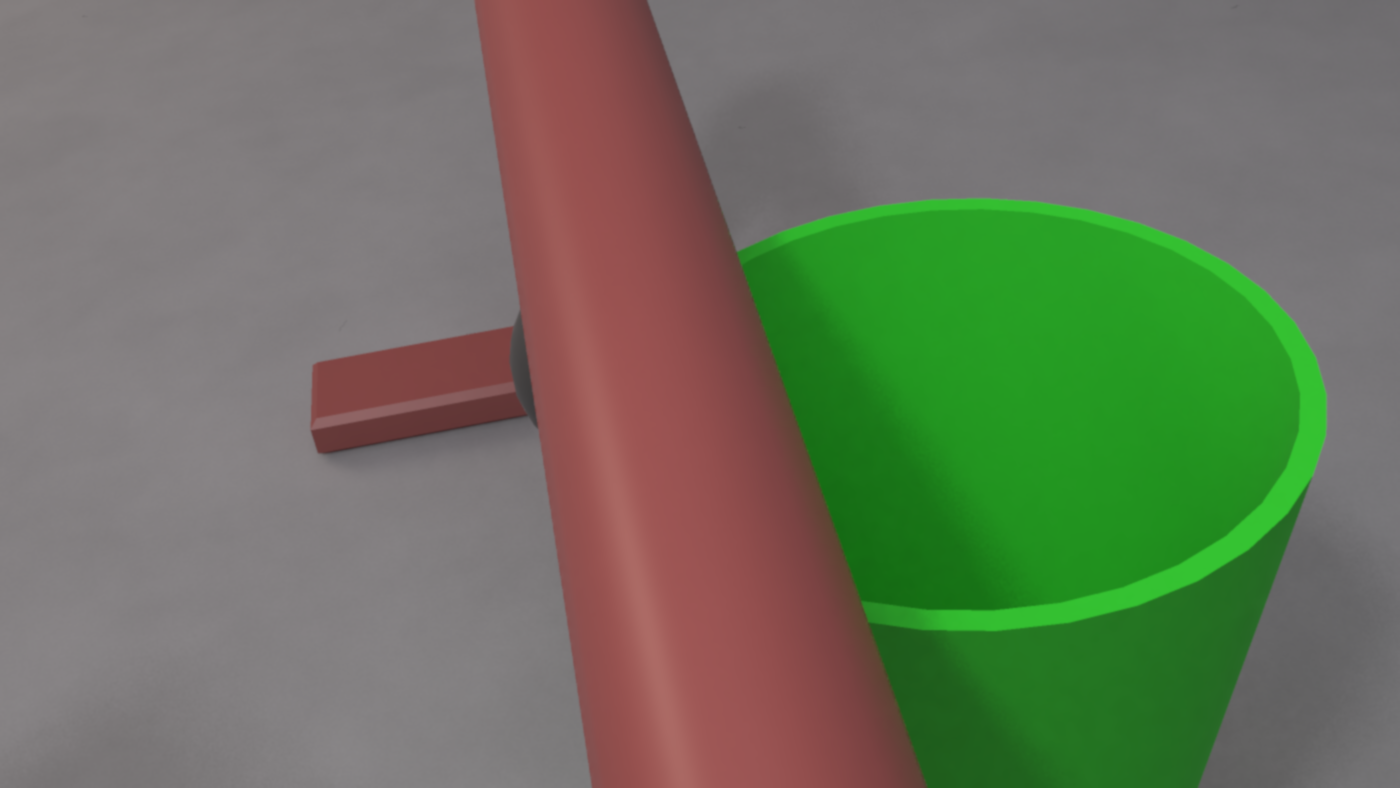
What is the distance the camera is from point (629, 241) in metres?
0.183

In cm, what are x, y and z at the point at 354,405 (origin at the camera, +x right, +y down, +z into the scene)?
(-9.2, 0.3, 44.3)

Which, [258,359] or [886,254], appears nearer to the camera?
[886,254]

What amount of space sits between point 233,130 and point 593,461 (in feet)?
1.591

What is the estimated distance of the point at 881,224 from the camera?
9.53 inches

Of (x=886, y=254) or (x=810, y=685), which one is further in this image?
(x=886, y=254)

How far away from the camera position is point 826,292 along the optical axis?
0.245 metres

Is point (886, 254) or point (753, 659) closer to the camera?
point (753, 659)

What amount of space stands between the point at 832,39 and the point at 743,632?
50.1 centimetres

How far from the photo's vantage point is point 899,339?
251mm

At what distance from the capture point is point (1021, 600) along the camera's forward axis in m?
0.271

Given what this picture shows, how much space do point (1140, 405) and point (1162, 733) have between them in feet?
0.190

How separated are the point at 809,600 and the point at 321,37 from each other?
1.862 feet

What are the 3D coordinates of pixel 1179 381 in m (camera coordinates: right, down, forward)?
(0.067, -0.002, 0.233)

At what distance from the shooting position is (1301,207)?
1.610ft

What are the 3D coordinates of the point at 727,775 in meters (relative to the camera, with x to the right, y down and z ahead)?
(0.002, 0.028, 0.123)

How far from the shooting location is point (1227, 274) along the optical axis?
221mm

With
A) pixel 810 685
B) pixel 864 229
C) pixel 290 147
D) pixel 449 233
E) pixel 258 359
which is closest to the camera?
pixel 810 685

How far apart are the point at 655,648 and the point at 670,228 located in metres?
0.064

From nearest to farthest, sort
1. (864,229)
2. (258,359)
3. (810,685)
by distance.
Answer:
(810,685)
(864,229)
(258,359)

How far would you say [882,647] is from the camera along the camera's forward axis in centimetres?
18.0

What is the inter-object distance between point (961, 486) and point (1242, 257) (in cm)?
24.5

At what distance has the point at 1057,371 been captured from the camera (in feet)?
0.814
